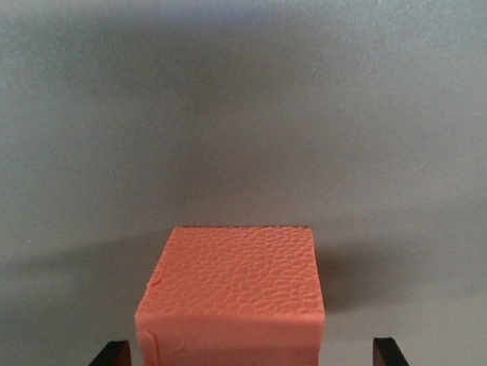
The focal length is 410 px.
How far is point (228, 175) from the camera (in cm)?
17.4
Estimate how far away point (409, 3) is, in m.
0.148
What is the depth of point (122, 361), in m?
0.141
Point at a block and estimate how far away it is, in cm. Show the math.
Position in the image: (231, 313)
Endpoints: (138, 338), (320, 338)
Apparent size = 320 - 138 = 182 px
Real size: about 5.9 cm
Depth = focal length * real size / apparent size = 410 * 5.9 / 182 = 13.3 cm
